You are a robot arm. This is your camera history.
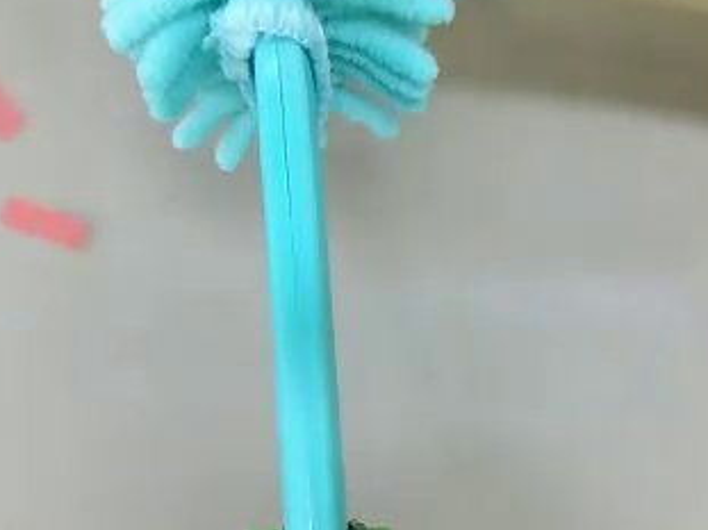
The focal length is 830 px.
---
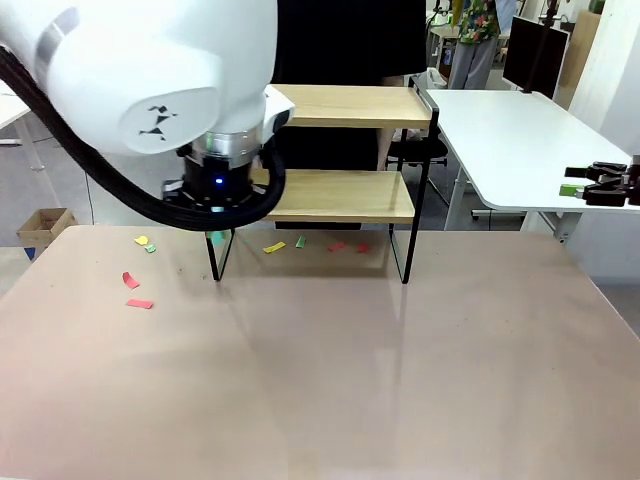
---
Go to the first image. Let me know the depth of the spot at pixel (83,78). Approximately 16.5 in
